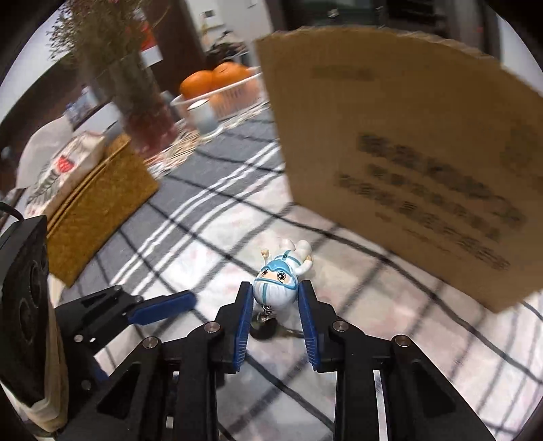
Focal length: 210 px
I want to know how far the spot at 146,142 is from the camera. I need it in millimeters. 371 millimeters
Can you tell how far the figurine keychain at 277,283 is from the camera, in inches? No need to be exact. 4 inches
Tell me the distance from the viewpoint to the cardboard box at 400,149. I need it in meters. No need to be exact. 0.08 meters
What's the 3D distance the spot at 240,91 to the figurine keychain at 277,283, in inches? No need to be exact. 16 inches
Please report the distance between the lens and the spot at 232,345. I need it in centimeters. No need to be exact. 7 centimeters
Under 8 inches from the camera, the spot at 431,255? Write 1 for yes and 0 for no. 1
